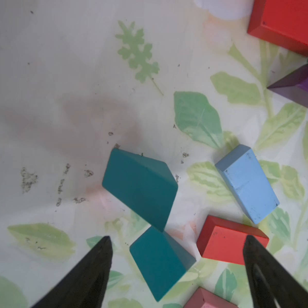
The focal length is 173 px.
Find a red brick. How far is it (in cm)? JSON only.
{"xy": [227, 245], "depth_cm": 14.8}
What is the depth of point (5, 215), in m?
0.114
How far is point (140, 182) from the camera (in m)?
0.107
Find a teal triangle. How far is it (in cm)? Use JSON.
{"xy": [138, 184], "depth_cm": 10.8}
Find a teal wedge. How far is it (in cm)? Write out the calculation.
Position in the image: (160, 261)
Opposite edges: (134, 241), (177, 281)
Size in pixels = √((177 − 134)² + (281 − 241)²) = 59 px
Real size ≈ 4.3 cm
Distance = focal length × real size ÷ size in pixels = 173 × 4.3 ÷ 59 = 12.6 cm
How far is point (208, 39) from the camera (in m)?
0.123
